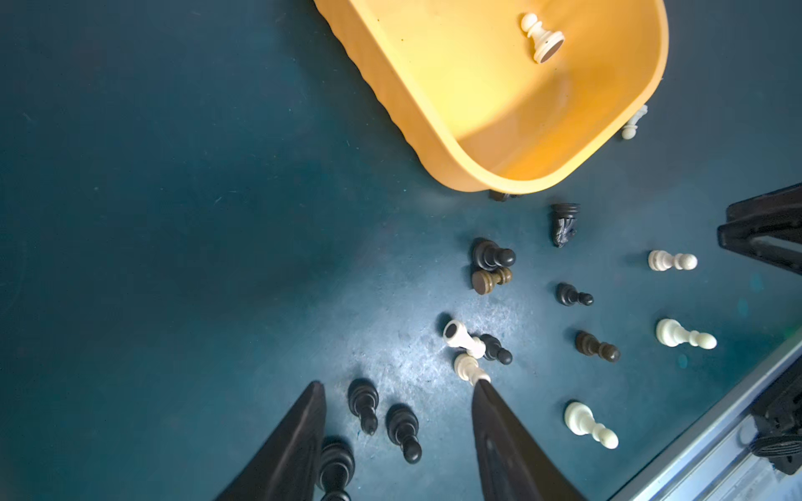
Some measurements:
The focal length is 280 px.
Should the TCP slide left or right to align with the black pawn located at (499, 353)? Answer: Right
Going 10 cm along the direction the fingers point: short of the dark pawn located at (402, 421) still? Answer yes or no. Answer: No
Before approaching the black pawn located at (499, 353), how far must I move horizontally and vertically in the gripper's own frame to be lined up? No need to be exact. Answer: 3 in to the right, 2 in down
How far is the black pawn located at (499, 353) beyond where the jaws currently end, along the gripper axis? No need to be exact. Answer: Around 3 in
